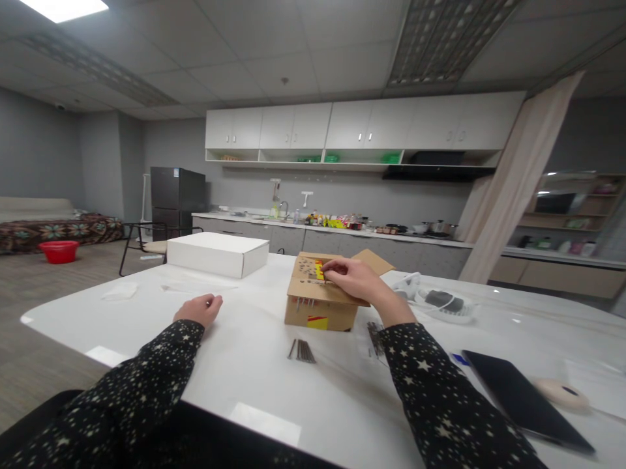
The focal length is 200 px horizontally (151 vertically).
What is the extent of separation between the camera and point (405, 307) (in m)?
0.31

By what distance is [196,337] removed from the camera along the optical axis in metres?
0.33

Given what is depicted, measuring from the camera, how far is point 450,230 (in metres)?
2.67

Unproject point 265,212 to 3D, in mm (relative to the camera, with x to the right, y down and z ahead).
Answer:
(-736, -450, 3012)

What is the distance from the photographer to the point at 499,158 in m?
2.14

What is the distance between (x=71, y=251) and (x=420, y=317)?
3.53m

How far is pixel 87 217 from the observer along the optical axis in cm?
319.3

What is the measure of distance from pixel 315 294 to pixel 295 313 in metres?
0.12

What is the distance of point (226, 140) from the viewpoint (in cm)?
250.1

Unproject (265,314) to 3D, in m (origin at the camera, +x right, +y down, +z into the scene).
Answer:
(-0.119, 0.260, 0.481)

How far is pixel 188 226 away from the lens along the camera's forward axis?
2.99m

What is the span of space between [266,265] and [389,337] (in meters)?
0.73

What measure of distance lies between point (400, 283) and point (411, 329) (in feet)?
1.61

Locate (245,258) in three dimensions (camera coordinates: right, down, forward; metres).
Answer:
(-0.241, 0.113, 0.692)

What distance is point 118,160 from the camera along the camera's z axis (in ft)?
9.94

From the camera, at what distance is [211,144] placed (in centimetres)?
261.9
